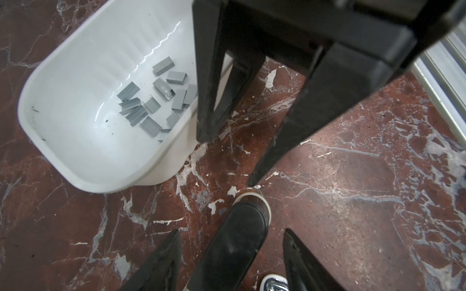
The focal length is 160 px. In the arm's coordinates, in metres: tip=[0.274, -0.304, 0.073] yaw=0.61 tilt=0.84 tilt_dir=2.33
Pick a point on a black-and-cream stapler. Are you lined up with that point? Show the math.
Black-and-cream stapler: at (239, 239)
Where the gripper would land if lowered straight down: (233, 237)
Offset right in the picture ≈ 0.004 m
Offset up in the picture ≈ -0.001 m
Picture right, in the arm's axes = (cos(yaw), sin(yaw)) = (cos(0.61), sin(0.61)) = (0.820, 0.573)
Picture up, in the arm's axes = (-sin(yaw), cos(yaw)) = (-0.573, 0.820)
Move = offset right × picture right + offset up × picture up = 0.004 × (0.820, 0.573) + (-0.001) × (-0.573, 0.820) = (0.004, 0.001) m
New position = tip + move = (0.274, -0.304) + (0.004, 0.001) = (0.278, -0.303) m
Length of the move = √(0.004² + 0.001²) = 0.004 m
Lined up (within 0.02 m)? 0.004 < 0.02, so yes
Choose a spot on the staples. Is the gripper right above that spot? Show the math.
Staples: at (151, 106)
Where the gripper would land if lowered straight down: (233, 237)
Offset right in the picture ≈ -0.109 m
Offset up in the picture ≈ 0.130 m
Picture right, in the arm's axes = (cos(yaw), sin(yaw)) = (cos(0.61), sin(0.61)) = (0.820, 0.573)
Picture up, in the arm's axes = (-sin(yaw), cos(yaw)) = (-0.573, 0.820)
Move = offset right × picture right + offset up × picture up = -0.109 × (0.820, 0.573) + 0.130 × (-0.573, 0.820) = (-0.164, 0.044) m
New position = tip + move = (0.274, -0.304) + (-0.164, 0.044) = (0.110, -0.260) m
Length of the move = √((-0.164)² + 0.044²) = 0.170 m
Lined up (within 0.02 m)? 0.170 ≥ 0.02, so no
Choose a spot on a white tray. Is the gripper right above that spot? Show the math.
White tray: at (75, 131)
Where the gripper would land if lowered straight down: (233, 237)
Offset right in the picture ≈ -0.173 m
Offset up in the picture ≈ 0.091 m
Picture right, in the arm's axes = (cos(yaw), sin(yaw)) = (cos(0.61), sin(0.61)) = (0.820, 0.573)
Picture up, in the arm's axes = (-sin(yaw), cos(yaw)) = (-0.573, 0.820)
Move = offset right × picture right + offset up × picture up = -0.173 × (0.820, 0.573) + 0.091 × (-0.573, 0.820) = (-0.194, -0.025) m
New position = tip + move = (0.274, -0.304) + (-0.194, -0.025) = (0.080, -0.329) m
Length of the move = √((-0.194)² + (-0.025)²) = 0.196 m
Lined up (within 0.02 m)? 0.196 ≥ 0.02, so no
